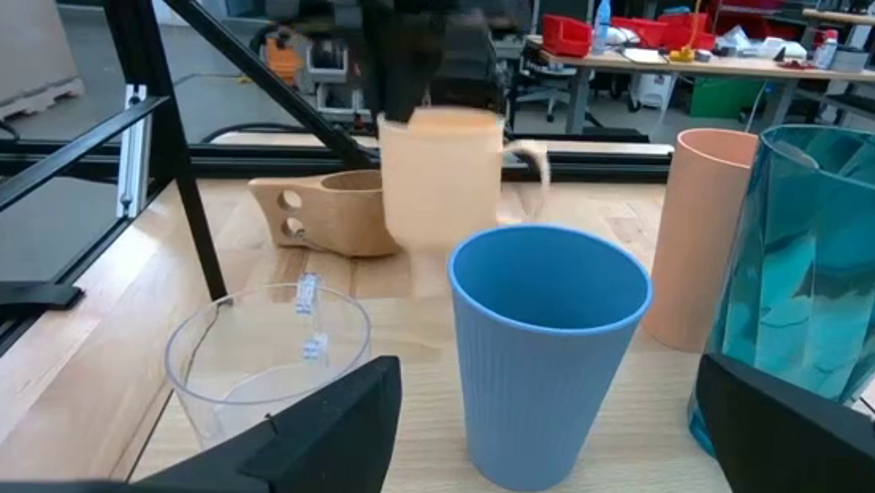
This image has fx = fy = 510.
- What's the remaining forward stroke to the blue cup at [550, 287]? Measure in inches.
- 5.4 in or so.
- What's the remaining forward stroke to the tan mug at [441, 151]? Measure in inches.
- 9.9 in or so.
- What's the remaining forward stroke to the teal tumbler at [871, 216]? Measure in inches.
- 2.9 in or so.
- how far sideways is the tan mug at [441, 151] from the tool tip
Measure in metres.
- 0.049 m left, more or less.
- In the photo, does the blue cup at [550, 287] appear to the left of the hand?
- no
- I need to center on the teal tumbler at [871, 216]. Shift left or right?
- Right, that's it.
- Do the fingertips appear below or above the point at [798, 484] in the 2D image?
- In the 2D image, the fingertips are above the point at [798, 484].
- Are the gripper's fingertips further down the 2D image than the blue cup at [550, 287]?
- Yes.
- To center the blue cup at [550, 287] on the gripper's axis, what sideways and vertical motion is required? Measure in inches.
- Move the gripper 0.6 in right and 1.3 in down.
